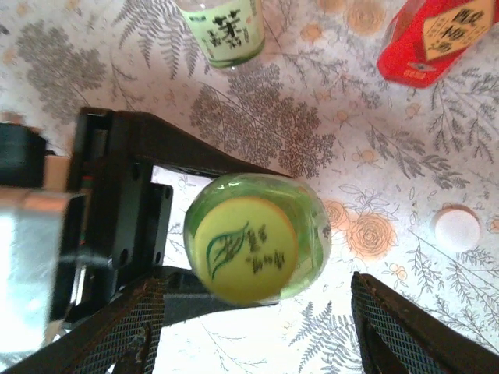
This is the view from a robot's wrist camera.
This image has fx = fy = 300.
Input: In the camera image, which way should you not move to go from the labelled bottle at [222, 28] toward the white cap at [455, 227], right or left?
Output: left
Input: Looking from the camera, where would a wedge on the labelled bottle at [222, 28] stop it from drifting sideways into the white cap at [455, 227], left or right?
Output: right
